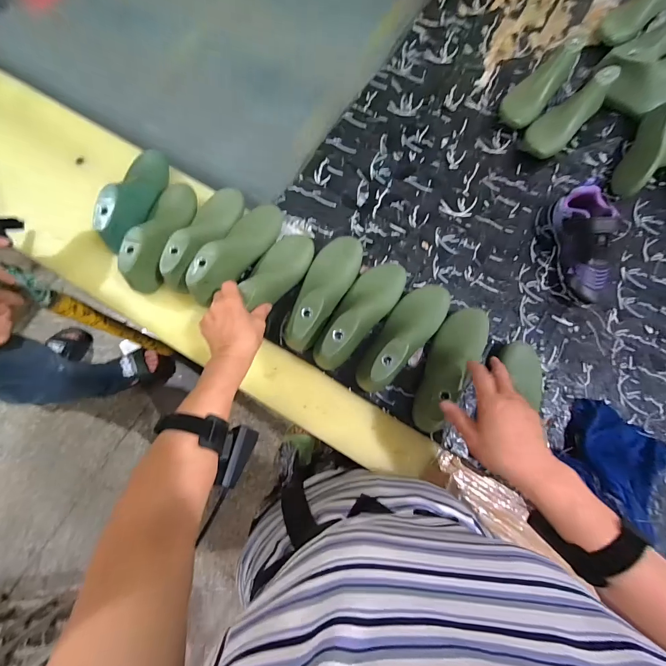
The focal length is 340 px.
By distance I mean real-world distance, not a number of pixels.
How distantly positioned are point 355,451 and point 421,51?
32.34 inches

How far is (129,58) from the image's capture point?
771 millimetres

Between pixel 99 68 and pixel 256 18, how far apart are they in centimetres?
41.3

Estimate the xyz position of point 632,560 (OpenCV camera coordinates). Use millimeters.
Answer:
(254, 193, 292)

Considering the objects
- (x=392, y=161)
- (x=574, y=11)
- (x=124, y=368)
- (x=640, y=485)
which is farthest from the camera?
(x=124, y=368)

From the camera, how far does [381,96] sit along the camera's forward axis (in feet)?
2.263

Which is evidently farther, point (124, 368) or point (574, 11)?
point (124, 368)

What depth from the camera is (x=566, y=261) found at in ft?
1.872

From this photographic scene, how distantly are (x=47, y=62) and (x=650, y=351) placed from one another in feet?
4.026

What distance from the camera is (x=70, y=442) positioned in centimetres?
111.7

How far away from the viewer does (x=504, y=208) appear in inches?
24.49

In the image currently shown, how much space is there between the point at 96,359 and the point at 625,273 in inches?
57.47

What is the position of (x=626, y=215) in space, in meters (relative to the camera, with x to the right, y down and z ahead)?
(0.541, -0.217, 0.635)

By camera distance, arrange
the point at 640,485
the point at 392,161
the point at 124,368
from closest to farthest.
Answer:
the point at 640,485 < the point at 392,161 < the point at 124,368

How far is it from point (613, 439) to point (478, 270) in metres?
0.314

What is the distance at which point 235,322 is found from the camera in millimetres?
434

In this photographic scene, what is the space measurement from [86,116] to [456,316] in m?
0.840

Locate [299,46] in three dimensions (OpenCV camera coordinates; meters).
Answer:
(-0.087, -0.744, 0.896)

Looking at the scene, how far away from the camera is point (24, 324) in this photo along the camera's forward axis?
1197mm

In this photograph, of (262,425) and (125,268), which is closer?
(125,268)

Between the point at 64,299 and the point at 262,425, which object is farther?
the point at 262,425

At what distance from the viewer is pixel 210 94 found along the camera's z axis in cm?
85.1

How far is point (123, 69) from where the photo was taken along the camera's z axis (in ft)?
2.501
